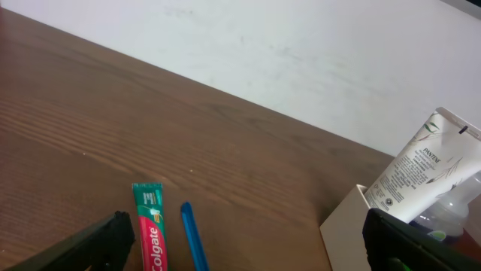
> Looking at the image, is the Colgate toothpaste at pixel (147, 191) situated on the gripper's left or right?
Left
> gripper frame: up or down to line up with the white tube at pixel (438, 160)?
Down
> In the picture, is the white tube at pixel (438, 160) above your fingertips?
Yes
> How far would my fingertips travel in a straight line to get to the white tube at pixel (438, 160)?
About 23.0 cm
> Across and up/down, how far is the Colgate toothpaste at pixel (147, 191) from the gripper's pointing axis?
Left by 10.8 cm / down by 10.3 cm
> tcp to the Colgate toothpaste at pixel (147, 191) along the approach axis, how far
About 14.6 cm
